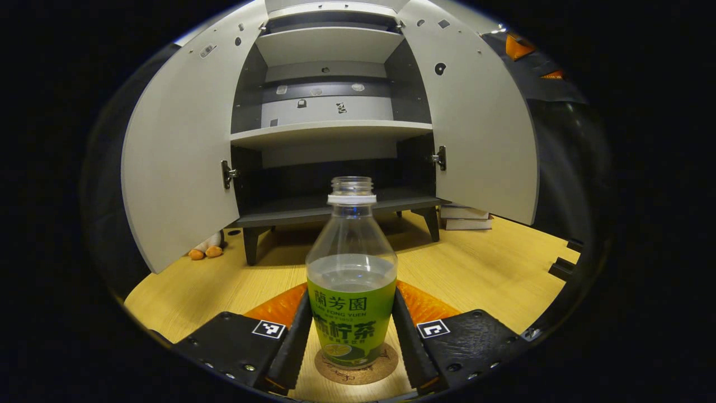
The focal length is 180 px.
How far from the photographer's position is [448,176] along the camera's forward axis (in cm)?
34.2

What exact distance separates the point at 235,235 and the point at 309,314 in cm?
61.2

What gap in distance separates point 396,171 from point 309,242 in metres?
0.396

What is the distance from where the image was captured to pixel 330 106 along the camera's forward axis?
1.840 ft

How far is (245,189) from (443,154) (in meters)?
0.471

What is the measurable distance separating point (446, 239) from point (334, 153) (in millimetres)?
461

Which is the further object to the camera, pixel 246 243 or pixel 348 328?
pixel 246 243

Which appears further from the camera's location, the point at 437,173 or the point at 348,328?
the point at 437,173

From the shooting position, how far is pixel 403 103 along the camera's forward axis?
0.495 metres

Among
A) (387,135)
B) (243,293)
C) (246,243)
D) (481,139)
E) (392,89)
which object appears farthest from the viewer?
(392,89)

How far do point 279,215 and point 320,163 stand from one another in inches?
11.63

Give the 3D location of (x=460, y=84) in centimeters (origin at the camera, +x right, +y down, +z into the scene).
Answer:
(20.2, -26.4, 22.4)

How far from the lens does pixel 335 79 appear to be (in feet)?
1.725

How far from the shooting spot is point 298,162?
0.556 m

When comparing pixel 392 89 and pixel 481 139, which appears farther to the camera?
pixel 392 89

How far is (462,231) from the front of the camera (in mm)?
473

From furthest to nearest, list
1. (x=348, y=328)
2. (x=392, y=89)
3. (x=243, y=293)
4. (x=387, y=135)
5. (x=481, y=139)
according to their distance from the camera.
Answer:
(x=392, y=89) → (x=387, y=135) → (x=243, y=293) → (x=481, y=139) → (x=348, y=328)

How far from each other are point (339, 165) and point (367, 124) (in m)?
0.272

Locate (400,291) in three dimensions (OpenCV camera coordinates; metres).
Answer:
(0.033, 0.074, 0.117)

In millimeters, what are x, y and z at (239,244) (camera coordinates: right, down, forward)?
(-384, 149, 481)

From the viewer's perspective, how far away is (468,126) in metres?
0.252

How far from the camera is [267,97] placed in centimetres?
49.6

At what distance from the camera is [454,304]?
21.0 cm
